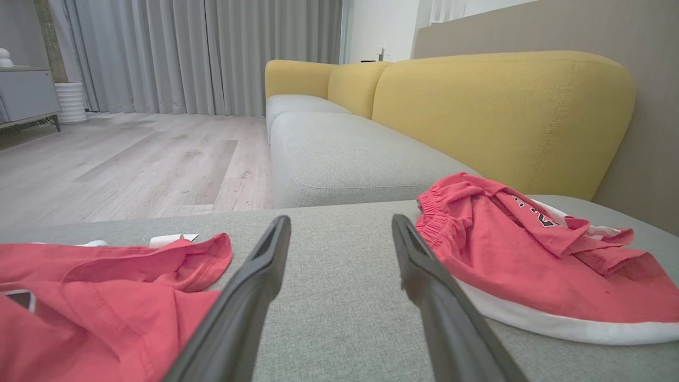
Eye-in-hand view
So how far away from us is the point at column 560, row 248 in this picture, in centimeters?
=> 26.2 centimeters from the camera.
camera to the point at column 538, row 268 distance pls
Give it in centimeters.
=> The camera is 23.5 centimeters from the point at column 538, row 268.
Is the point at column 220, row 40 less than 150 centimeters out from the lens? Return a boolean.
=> False
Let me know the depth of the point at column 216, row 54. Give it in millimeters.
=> Looks like 2947 millimeters.
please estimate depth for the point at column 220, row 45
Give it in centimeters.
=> That's 292.1 centimeters.
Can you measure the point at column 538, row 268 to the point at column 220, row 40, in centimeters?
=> Close to 362.2 centimeters.
